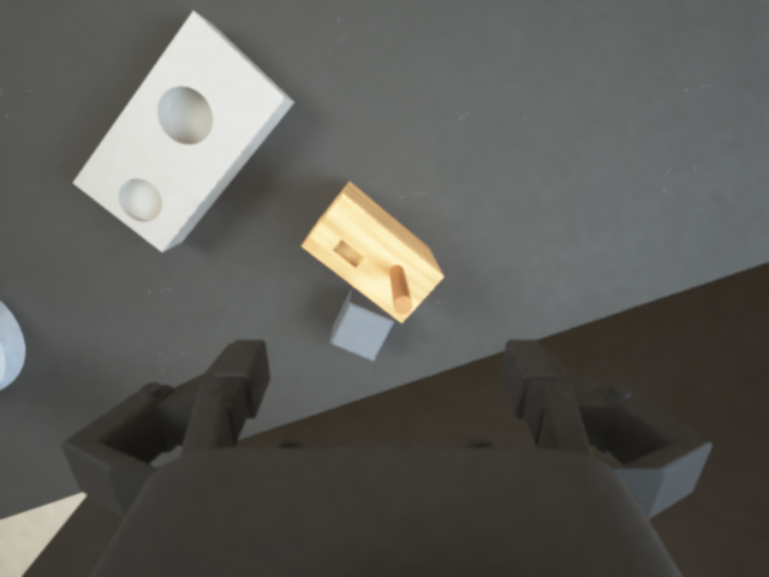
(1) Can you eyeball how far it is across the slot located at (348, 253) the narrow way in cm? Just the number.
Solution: 0.7
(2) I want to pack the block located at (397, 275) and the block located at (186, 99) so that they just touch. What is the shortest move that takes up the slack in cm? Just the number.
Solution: 5.2
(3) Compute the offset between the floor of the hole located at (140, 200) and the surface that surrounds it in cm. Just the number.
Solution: 0.6
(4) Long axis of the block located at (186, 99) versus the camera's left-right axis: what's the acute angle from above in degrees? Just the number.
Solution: 47
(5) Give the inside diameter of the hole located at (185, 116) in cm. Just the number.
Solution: 2.8
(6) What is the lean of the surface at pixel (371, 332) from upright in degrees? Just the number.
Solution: 90
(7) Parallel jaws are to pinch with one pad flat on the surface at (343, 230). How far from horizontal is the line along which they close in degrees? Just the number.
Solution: 90
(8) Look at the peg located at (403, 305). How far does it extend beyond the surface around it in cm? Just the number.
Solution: 4.6
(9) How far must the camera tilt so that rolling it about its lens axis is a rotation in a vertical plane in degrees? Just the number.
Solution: 71
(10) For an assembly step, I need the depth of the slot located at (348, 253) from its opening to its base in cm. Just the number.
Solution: 0.7
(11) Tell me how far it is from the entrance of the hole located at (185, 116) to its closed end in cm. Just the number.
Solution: 1.5
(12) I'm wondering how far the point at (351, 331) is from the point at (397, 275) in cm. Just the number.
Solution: 7.8
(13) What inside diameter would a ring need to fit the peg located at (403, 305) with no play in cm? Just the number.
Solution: 0.8
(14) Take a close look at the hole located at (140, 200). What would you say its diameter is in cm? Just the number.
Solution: 2.3
